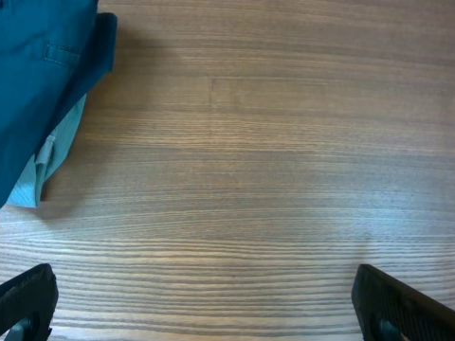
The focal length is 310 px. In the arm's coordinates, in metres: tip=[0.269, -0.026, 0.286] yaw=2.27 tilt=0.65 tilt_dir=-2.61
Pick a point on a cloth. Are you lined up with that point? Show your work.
Cloth: pixel (8, 58)
Going straight down, the gripper lands at: (175, 240)
Offset right in the picture ≈ -0.142 m
Offset up in the picture ≈ 0.145 m
Picture right, in the arm's axes = (cos(yaw), sin(yaw)) = (cos(2.27), sin(2.27)) = (-0.644, 0.765)
Picture up, in the arm's axes = (-sin(yaw), cos(yaw)) = (-0.765, -0.644)
Move = offset right × picture right + offset up × picture up = -0.142 × (-0.644, 0.765) + 0.145 × (-0.765, -0.644) = (-0.019, -0.202) m
Goal = tip + move = (0.269, -0.026) + (-0.019, -0.202) = (0.250, -0.228) m
Distance to move = √((-0.019)² + (-0.202)²) = 0.203 m
Lined up (within 0.02 m)? 0.203 ≥ 0.02, so no
